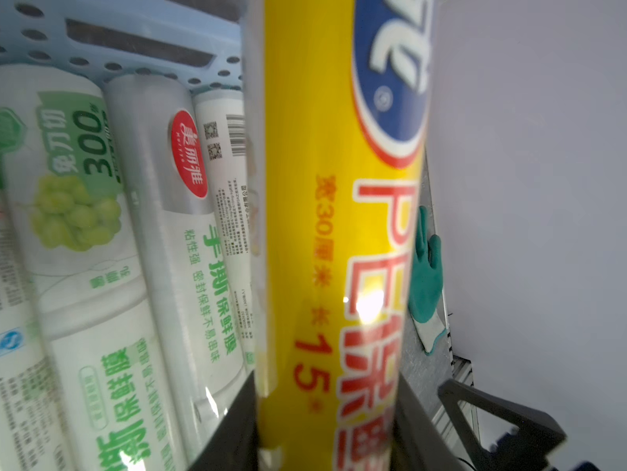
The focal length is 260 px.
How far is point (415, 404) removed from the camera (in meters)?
0.067

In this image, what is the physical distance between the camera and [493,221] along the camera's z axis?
487 mm

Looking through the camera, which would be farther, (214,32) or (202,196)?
(202,196)

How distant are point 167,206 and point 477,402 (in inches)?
8.95

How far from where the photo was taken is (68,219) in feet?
0.415

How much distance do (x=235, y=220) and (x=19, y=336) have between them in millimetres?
114

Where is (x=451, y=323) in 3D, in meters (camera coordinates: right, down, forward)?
(0.306, 0.181, 0.584)

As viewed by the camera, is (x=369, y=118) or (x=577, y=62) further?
(x=577, y=62)

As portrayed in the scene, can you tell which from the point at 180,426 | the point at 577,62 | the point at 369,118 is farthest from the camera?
the point at 577,62

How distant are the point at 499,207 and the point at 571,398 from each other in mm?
346

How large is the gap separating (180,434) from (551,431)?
22.8 cm

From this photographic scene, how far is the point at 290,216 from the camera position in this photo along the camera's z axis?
5.0cm

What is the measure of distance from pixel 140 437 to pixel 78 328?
0.066m

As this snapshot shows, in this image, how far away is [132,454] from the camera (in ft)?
0.471

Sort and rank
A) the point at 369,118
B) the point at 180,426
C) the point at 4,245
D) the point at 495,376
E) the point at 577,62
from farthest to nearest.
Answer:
the point at 495,376 → the point at 577,62 → the point at 180,426 → the point at 4,245 → the point at 369,118

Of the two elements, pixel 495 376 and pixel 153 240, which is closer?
pixel 153 240

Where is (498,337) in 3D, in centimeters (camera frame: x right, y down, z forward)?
(37.3, 19.2, 52.9)

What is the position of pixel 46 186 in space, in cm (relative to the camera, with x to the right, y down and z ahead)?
(-12.4, -2.1, 12.3)

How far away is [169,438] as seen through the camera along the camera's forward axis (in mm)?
158

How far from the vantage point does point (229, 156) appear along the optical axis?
0.183 meters

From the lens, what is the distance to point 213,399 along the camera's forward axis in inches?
6.74

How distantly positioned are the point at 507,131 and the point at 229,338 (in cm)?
52.8

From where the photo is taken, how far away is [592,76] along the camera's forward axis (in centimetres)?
37.4
